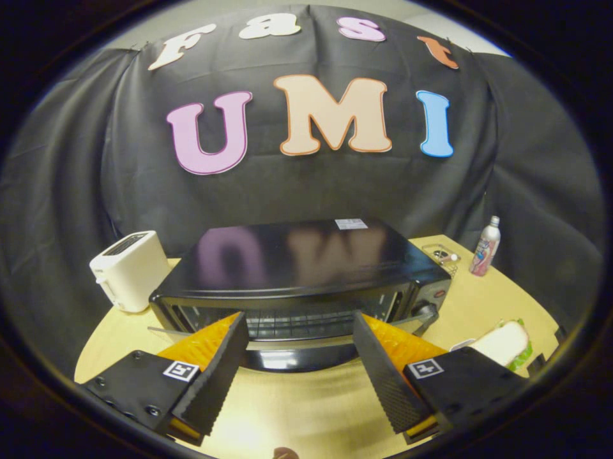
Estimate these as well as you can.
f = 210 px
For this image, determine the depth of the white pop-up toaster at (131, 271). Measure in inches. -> 13 in
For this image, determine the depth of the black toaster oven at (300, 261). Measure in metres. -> 0.26 m
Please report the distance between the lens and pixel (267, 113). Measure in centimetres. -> 50 cm
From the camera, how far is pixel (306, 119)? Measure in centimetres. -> 52 cm
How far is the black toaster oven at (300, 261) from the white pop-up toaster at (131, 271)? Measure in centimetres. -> 39 cm
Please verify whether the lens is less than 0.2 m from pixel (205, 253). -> no
